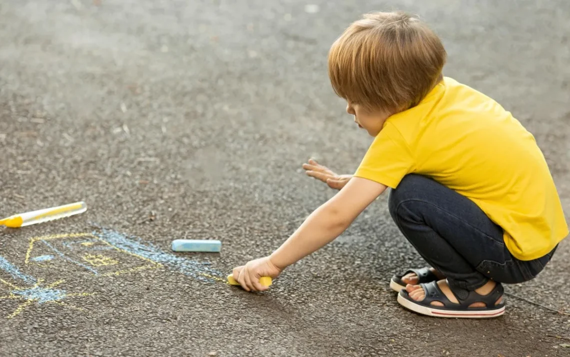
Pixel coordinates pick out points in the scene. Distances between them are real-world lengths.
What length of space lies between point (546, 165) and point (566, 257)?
1084 millimetres

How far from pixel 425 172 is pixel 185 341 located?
0.92 meters

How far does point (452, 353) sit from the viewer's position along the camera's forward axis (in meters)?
4.02

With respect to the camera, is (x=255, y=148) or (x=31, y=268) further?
(x=255, y=148)

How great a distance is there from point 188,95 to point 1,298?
12.9 ft

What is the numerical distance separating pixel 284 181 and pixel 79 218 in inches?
52.2

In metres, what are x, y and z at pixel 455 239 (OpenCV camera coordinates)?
(0.53, 0.19, 4.21)

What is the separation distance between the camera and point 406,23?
13.3 feet

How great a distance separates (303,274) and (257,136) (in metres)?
2.40

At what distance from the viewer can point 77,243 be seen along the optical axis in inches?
190

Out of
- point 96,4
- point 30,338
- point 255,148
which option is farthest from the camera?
point 96,4

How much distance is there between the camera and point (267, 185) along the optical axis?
6.16 meters

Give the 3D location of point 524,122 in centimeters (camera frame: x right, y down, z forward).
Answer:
(138, -32, 791)

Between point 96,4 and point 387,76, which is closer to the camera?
point 387,76

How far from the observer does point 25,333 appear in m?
3.74

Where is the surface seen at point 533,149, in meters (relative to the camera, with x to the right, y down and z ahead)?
(0.77, -0.09, 4.23)

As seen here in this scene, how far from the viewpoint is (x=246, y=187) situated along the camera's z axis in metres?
6.07

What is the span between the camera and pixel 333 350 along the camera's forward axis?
12.9 ft

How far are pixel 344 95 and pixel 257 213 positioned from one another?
150 centimetres

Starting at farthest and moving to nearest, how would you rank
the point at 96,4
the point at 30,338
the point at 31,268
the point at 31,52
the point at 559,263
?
the point at 96,4 → the point at 31,52 → the point at 559,263 → the point at 31,268 → the point at 30,338

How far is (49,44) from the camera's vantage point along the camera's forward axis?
9.02m

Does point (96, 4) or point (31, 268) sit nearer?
point (31, 268)

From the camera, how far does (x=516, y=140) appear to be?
4156mm
